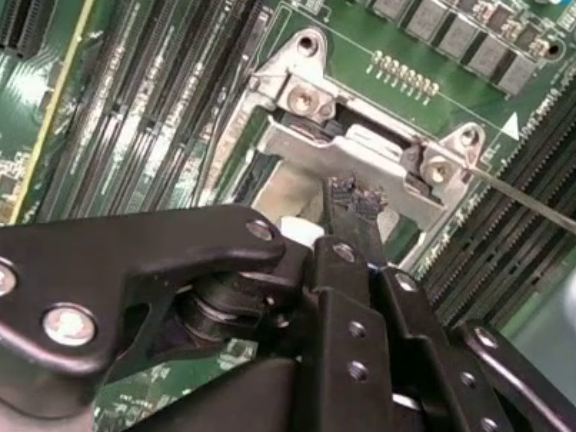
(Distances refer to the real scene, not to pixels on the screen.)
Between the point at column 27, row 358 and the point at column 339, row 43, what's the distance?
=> 119 mm
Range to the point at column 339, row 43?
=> 156 mm
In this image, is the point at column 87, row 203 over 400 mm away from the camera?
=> no
